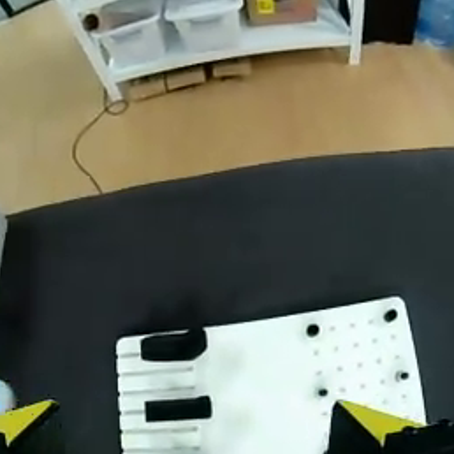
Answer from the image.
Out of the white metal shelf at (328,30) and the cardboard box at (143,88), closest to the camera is the white metal shelf.
